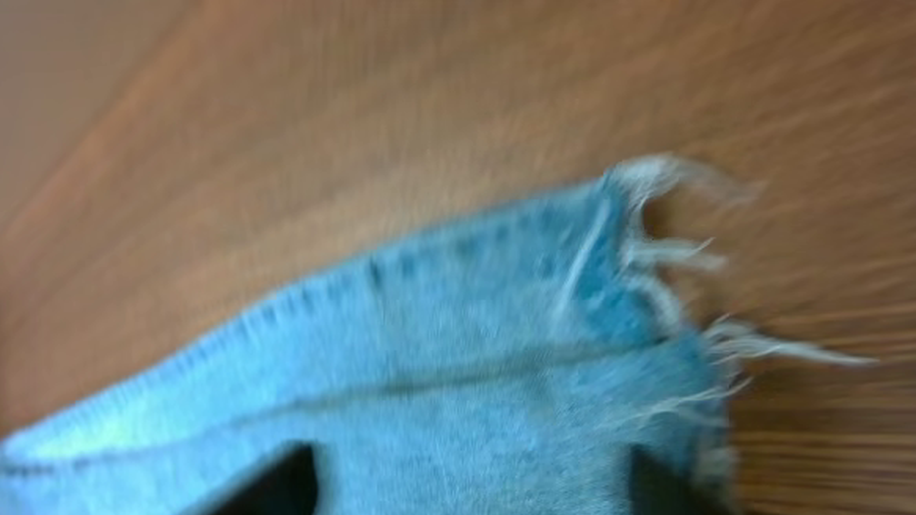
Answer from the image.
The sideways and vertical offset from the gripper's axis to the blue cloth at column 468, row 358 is 0.2 cm to the left and 2.2 cm down.
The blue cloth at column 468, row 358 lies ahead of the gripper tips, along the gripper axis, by 6.9 cm.
